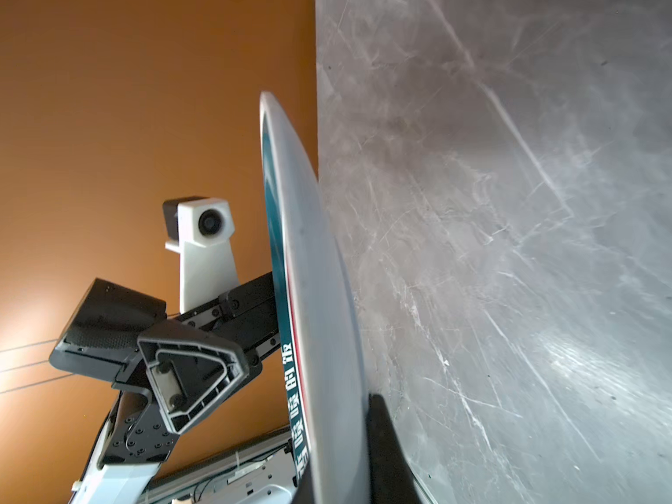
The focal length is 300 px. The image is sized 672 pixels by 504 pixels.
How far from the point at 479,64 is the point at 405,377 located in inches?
14.43

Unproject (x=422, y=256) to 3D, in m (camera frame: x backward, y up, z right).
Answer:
(-0.355, -0.005, 0.105)

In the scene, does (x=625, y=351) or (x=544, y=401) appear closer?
(x=625, y=351)

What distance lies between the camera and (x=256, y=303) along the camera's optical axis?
0.261m

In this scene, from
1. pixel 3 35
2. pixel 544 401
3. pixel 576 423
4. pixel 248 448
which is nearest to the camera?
pixel 576 423

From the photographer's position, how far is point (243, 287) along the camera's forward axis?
0.253 m

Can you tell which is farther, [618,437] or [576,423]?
[576,423]

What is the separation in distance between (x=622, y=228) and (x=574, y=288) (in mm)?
49

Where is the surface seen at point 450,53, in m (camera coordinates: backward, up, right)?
(-0.277, 0.181, 0.112)

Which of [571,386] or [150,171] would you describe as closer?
[571,386]

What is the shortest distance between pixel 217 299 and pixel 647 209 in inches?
11.84

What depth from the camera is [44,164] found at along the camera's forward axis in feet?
1.628

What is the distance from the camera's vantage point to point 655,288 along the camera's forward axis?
165 mm

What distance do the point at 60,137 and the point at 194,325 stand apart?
474mm

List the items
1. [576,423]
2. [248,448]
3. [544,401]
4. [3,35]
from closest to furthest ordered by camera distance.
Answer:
1. [576,423]
2. [544,401]
3. [3,35]
4. [248,448]

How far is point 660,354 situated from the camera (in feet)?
0.549

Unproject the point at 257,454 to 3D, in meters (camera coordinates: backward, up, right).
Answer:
(-0.796, -0.485, -0.199)

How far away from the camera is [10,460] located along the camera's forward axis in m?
0.600

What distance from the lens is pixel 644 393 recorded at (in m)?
0.177

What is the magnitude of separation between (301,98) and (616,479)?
65.6 cm

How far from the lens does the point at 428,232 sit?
1.112 ft

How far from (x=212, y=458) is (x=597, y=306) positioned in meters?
0.874

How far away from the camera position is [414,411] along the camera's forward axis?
41.3 centimetres
